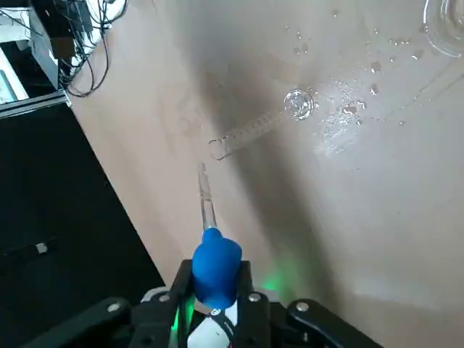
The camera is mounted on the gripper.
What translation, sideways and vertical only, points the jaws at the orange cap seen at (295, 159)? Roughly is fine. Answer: no orange cap visible
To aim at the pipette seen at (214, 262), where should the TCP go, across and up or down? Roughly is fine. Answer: 0 mm to the left and 15 mm up
